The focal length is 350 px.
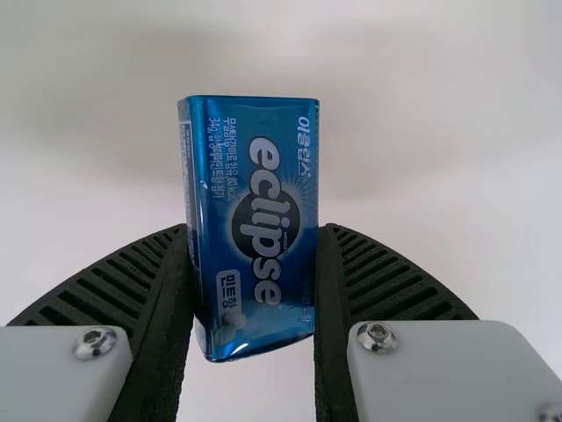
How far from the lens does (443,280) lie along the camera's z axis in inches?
7.92

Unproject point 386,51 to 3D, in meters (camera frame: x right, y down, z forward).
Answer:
(0.057, -0.087, 0.187)

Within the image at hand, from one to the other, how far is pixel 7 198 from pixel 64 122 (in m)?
0.047

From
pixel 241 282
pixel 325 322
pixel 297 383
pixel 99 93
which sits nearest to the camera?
pixel 325 322

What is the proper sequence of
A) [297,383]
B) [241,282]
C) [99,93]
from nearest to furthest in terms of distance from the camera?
[241,282], [99,93], [297,383]

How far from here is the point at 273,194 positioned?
9.6 centimetres

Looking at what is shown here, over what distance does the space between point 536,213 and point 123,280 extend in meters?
0.227

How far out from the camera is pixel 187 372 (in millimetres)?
186

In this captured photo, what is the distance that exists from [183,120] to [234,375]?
0.152 m

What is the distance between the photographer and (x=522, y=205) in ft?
0.668

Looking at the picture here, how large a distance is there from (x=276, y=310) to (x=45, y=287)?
142 millimetres

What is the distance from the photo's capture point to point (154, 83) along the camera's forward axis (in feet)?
0.572

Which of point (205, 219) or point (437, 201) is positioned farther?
point (437, 201)

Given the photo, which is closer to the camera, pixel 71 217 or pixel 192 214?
pixel 192 214

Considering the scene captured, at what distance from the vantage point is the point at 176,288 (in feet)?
0.277

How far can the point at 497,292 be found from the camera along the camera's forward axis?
20.6 cm

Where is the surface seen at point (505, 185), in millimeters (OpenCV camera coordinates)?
(132, -15, 201)

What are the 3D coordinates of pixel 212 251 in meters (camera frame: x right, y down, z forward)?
(-0.018, 0.011, 0.092)

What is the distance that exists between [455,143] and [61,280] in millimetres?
226

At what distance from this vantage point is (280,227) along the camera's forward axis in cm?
9.8

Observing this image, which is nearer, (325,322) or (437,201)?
(325,322)

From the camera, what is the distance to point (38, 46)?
16.7 cm
